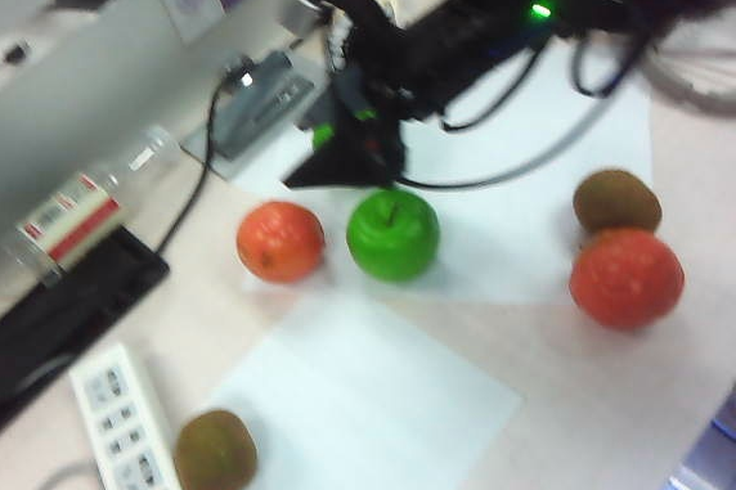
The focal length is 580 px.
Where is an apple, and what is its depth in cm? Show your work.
Location: (394, 234)
Edges: (346, 236), (439, 236)
Size in the image = 439 - 346 = 93 px
True size ~ 7.7 cm
Distance = focal length * true size / size in the image = 580 * 7.7 / 93 = 48.0 cm
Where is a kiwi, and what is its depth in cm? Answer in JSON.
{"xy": [216, 454], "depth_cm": 43.3}
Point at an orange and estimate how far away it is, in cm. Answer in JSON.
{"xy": [627, 277], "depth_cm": 41.4}
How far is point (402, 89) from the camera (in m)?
0.380
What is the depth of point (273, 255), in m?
0.504
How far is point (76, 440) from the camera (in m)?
0.521
